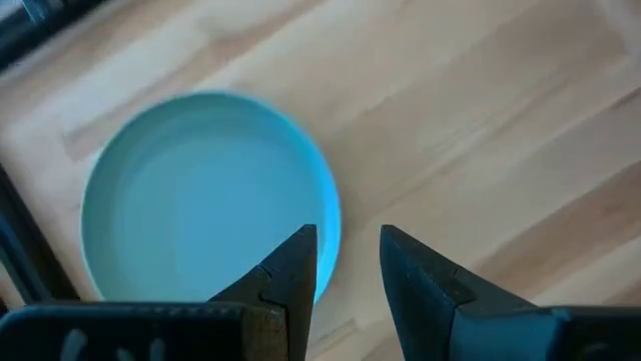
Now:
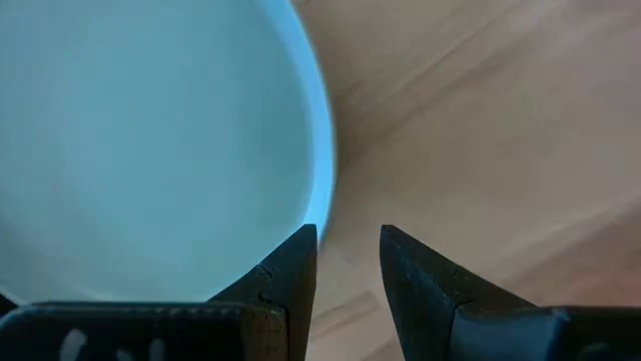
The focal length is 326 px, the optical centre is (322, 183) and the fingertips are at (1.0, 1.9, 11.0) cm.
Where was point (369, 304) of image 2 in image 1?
[352, 327]
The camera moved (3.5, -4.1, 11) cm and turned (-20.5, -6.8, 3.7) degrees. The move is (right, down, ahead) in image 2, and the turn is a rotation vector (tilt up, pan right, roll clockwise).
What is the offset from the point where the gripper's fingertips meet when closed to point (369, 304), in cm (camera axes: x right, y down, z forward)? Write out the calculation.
In image 1: (352, 327)
Lens distortion: small
Corrected for the turn = (352, 327) rotated by (20.5, 6.8, -3.7) degrees = (393, 200)
Shift in y = 200 - 304 = -104 px
Pixels from centre = 200 - 183 = 17 px
Depth = (focal length × move down - pixels from centre × move ahead) / shift = (326 × (-4.1) - 17 × 11) / (-104) = (-1336.6 - 187) / (-104) = -1523.6 / (-104) = 14.6 cm
Right of the camera = (x - centre x) × depth / focal length = (369 - 322) × 14.6 / 326 = 2.1 cm
Down from the camera = (y - centre y) × depth / focal length = (304 - 183) × 14.6 / 326 = 5.4 cm
Offset = (right, down, depth) - fingertips = (2.1, 5.4, 14.6) - (1.0, 1.9, 11.0) = (1.1, 3.5, 3.6) cm
Between the fingers? no
